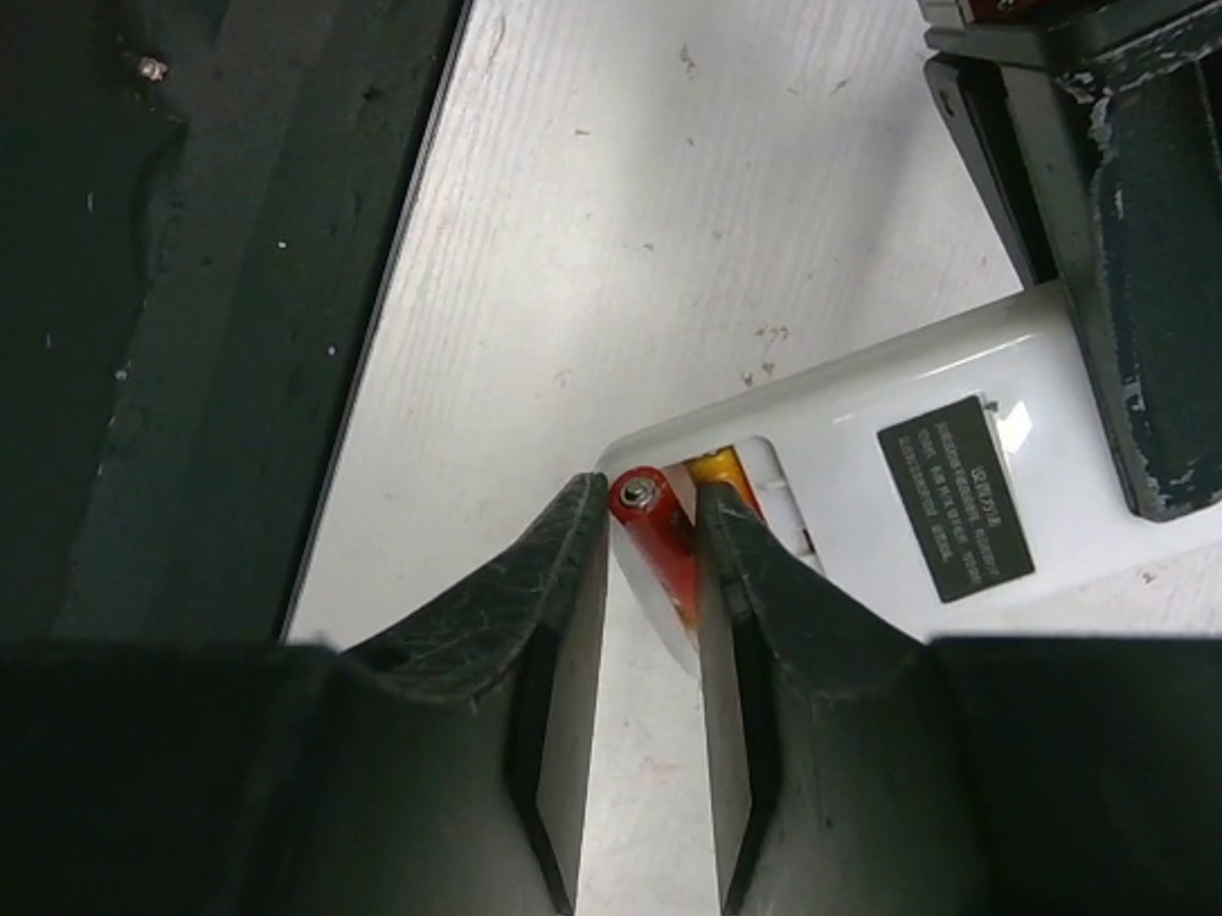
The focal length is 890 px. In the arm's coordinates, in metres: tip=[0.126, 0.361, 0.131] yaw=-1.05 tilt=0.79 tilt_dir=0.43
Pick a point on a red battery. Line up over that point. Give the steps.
Red battery: pixel (642, 500)
Where the gripper would land: (648, 502)
Gap right in the image ≈ -0.001 m
Gap up in the image ≈ 0.000 m
Image right, in the arm's axes = (cos(yaw), sin(yaw)) = (cos(-1.05), sin(-1.05)) = (0.498, -0.867)
Image up, in the arm's axes = (-sin(yaw), cos(yaw)) = (0.867, 0.498)
Move = gap right * image right + gap up * image up = -0.001 * (0.498, -0.867) + 0.000 * (0.867, 0.498) = (0.000, 0.001) m
Target = tip + move = (0.126, 0.361) + (0.000, 0.001) = (0.126, 0.362) m
Length of the move = sqrt(0.000^2 + 0.001^2) = 0.001 m
Lined up before the move (within 0.02 m)? 0.001 < 0.02, so yes
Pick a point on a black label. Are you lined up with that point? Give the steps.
Black label: pixel (944, 460)
Where the gripper would land: (648, 502)
Gap right in the image ≈ 0.048 m
Gap up in the image ≈ 0.008 m
Image right, in the arm's axes = (cos(yaw), sin(yaw)) = (cos(-1.05), sin(-1.05)) = (0.498, -0.867)
Image up, in the arm's axes = (-sin(yaw), cos(yaw)) = (0.867, 0.498)
Move = gap right * image right + gap up * image up = 0.048 * (0.498, -0.867) + 0.008 * (0.867, 0.498) = (0.031, -0.038) m
Target = tip + move = (0.126, 0.361) + (0.031, -0.038) = (0.157, 0.323) m
Length of the move = sqrt(0.031^2 + (-0.038)^2) = 0.049 m
Lined up (within 0.02 m)? 0.049 >= 0.02, so no
